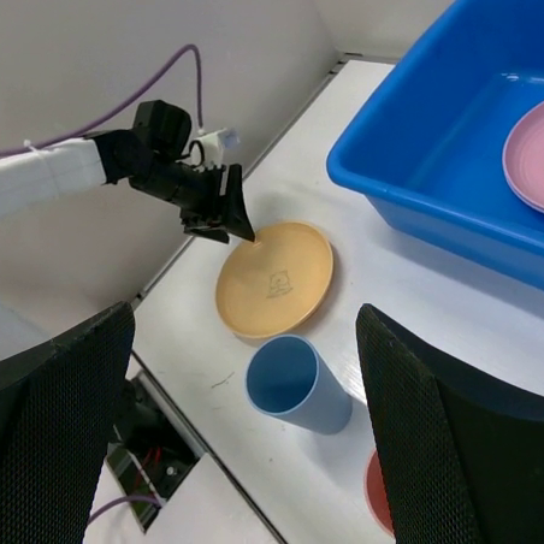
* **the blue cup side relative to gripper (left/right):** Right
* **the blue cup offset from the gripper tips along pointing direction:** 15 centimeters
